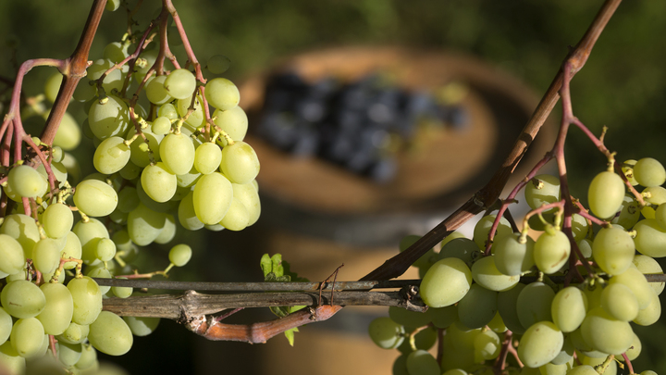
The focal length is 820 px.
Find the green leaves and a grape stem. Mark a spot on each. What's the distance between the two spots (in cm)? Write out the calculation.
Green leaves: at (281, 276), depth ~ 42.0 cm
Grape stem: at (243, 301), depth ~ 38.6 cm
Offset across the image ~ 1.8 cm
Depth offset = 42.0 - 38.6 = 3.4 cm
Total distance = sqrt(offset across the image**2 + depth offset**2) = sqrt(1.8**2 + 3.4**2) = 3.8 cm
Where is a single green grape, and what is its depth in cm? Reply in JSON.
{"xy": [446, 282], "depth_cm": 36.6}
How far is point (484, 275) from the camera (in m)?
0.361
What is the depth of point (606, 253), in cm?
34.8
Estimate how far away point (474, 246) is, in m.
0.384
